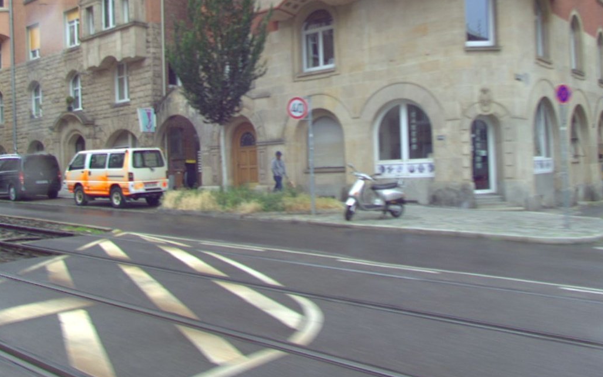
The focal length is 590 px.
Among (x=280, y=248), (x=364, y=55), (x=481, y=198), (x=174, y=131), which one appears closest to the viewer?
(x=280, y=248)

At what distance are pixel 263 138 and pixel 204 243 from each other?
37.0ft

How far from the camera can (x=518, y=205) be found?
53.9ft

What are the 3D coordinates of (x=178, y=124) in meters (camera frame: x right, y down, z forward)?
(-5.61, -2.83, 26.28)

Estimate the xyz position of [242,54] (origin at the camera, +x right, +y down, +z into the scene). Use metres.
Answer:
(-1.73, -3.78, 16.73)

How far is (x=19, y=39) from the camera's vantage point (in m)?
32.4

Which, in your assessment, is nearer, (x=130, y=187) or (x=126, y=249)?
(x=126, y=249)

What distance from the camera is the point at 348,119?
61.9 ft

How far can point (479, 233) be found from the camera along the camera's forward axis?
11.4m

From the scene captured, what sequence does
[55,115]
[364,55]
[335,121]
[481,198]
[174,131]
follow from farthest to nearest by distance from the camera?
[55,115] > [174,131] > [335,121] > [364,55] > [481,198]

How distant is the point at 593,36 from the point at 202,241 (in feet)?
68.6

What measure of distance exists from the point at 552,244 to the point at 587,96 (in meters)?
15.2

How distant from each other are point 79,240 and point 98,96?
741 inches

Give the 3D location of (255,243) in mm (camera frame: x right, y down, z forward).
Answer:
(-807, 920, 10147)

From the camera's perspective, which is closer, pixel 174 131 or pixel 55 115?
pixel 174 131

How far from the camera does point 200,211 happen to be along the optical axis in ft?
53.8

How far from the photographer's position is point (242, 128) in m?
22.6

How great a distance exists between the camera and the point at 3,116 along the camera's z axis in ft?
111

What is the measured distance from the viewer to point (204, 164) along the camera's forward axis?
23.2m

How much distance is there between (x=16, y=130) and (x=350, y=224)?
26756 millimetres

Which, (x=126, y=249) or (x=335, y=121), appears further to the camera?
(x=335, y=121)

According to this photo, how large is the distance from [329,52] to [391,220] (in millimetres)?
11235

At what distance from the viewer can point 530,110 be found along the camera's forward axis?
17835 millimetres
